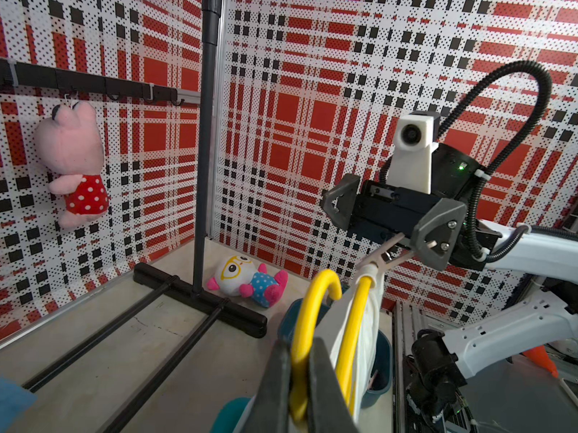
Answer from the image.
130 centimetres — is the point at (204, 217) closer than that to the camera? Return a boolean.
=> True
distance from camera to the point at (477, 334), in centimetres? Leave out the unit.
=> 42.3
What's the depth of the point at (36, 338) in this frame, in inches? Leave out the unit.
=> 19.6
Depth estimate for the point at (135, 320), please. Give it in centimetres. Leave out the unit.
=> 56.8
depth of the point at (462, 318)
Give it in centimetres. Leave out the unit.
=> 72.5
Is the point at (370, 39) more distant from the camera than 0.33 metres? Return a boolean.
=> True
